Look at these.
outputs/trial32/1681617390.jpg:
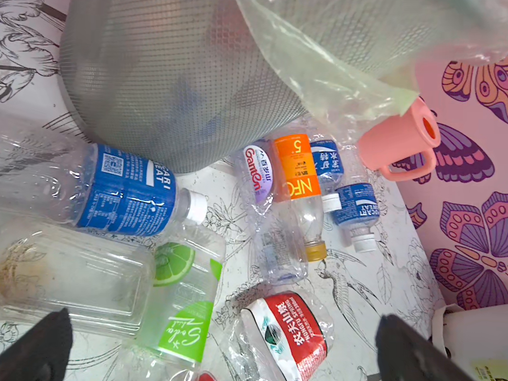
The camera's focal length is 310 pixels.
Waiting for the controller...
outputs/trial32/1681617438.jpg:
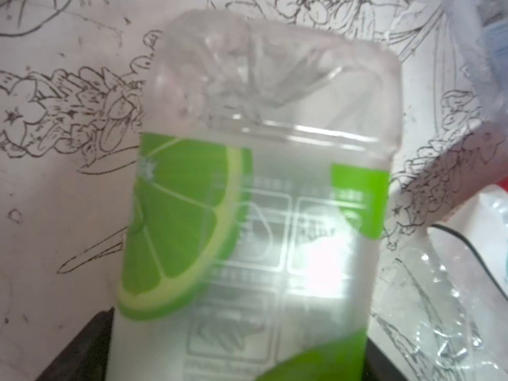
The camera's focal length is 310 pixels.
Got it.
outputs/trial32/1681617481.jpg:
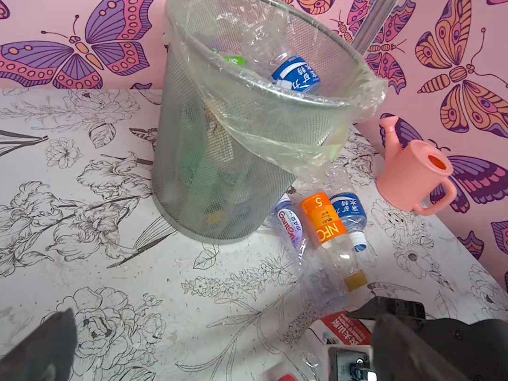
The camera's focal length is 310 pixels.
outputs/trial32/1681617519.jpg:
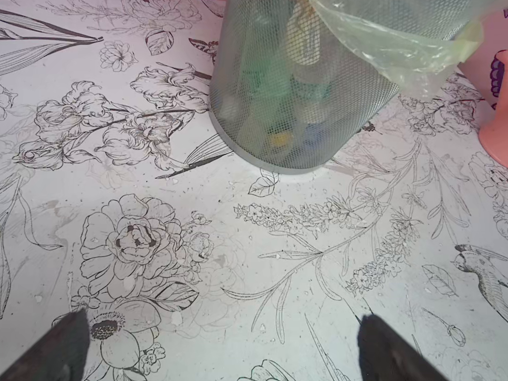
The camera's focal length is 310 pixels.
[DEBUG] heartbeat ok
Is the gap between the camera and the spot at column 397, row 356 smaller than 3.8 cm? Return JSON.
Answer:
{"result": false}
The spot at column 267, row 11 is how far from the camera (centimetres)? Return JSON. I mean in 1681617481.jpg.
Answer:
{"result_cm": 45.8}
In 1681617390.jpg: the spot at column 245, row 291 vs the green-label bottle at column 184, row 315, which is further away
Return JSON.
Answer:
{"result": "spot at column 245, row 291"}
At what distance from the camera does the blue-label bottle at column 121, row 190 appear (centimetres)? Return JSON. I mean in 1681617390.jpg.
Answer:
{"result_cm": 23.7}
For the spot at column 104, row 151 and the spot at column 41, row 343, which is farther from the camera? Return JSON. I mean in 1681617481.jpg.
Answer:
{"result": "spot at column 104, row 151"}
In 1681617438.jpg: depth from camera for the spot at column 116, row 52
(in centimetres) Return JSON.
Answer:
{"result_cm": 9.9}
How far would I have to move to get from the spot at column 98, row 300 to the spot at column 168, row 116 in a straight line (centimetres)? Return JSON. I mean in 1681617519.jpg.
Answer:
{"result_cm": 23.4}
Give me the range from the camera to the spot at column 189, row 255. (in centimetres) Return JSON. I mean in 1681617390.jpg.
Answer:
{"result_cm": 26.7}
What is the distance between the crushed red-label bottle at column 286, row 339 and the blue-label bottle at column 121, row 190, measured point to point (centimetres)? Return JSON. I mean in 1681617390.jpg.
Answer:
{"result_cm": 21.7}
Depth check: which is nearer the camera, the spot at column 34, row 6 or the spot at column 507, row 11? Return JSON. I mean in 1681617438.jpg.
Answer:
{"result": "spot at column 34, row 6"}
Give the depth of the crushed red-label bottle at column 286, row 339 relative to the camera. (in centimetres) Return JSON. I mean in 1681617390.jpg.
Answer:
{"result_cm": 33.7}
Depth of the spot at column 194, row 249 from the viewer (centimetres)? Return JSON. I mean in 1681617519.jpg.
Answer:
{"result_cm": 35.1}
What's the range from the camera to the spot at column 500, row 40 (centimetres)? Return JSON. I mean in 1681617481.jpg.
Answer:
{"result_cm": 66.3}
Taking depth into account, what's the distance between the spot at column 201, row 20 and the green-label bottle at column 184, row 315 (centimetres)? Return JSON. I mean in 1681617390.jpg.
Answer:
{"result_cm": 19.9}
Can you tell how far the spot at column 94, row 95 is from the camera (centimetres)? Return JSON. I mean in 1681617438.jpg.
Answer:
{"result_cm": 9.8}
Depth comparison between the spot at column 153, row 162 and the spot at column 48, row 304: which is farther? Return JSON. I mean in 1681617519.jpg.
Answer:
{"result": "spot at column 153, row 162"}
